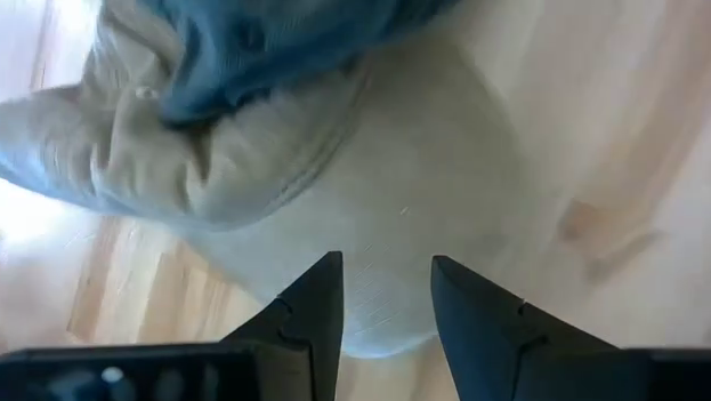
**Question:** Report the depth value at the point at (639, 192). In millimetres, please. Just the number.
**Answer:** 186

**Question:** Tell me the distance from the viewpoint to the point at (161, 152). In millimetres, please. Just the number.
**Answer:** 168

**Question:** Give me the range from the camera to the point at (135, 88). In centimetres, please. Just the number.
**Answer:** 17.7

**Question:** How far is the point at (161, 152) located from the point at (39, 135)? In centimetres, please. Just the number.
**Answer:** 5.7

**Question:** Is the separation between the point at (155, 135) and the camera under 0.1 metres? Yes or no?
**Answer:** No

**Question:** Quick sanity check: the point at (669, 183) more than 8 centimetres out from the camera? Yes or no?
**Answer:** Yes

